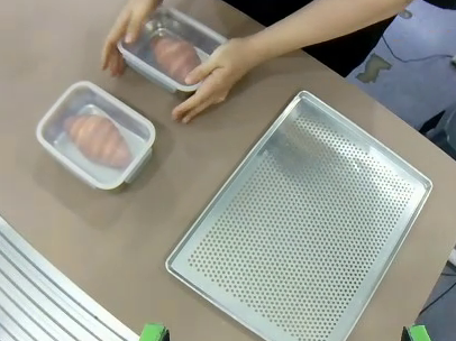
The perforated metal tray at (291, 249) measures 30.4 cm across.
